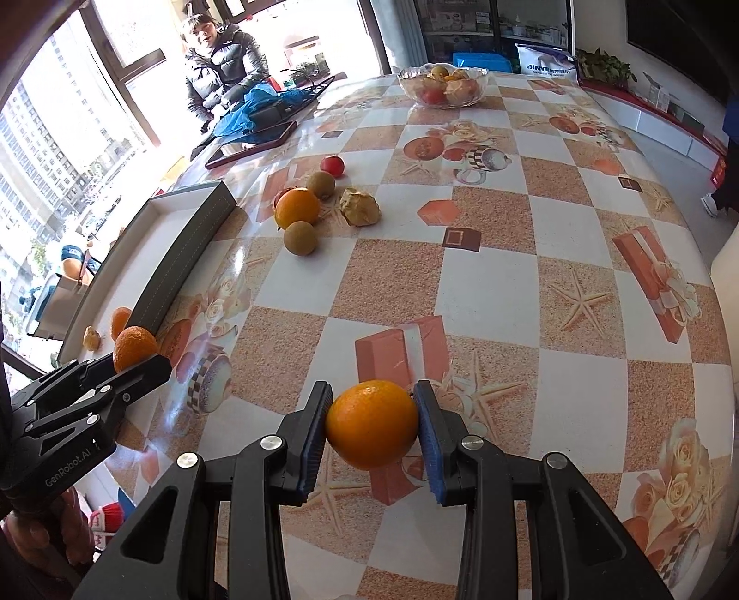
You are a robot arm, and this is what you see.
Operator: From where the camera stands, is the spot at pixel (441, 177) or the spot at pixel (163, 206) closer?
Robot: Closer: the spot at pixel (441, 177)
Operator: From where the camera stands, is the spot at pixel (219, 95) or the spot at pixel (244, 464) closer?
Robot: Closer: the spot at pixel (244, 464)
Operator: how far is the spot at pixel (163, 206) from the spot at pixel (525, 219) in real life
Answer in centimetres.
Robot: It comes to 46.1 cm.
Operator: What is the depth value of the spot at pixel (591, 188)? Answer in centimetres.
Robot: Approximately 18.0 cm.
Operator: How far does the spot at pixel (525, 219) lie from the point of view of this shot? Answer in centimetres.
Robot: It's about 17.9 cm away.
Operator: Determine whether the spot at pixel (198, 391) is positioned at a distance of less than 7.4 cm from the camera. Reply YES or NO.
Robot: NO
